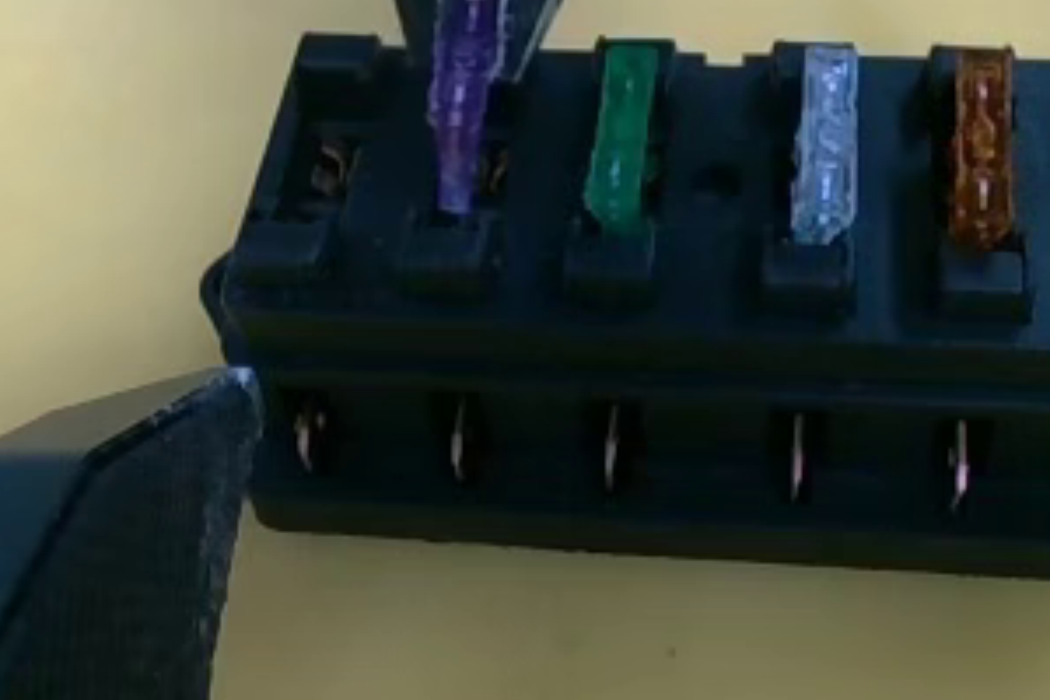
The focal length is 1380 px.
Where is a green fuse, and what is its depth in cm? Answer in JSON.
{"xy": [635, 64], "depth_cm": 12.9}
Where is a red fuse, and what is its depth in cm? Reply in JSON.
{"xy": [985, 211], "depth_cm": 12.0}
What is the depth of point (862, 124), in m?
0.132
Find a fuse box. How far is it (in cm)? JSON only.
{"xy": [820, 306], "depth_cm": 11.9}
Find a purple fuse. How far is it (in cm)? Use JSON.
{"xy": [463, 78], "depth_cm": 12.2}
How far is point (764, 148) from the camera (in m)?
0.130
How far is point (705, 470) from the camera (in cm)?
13.3
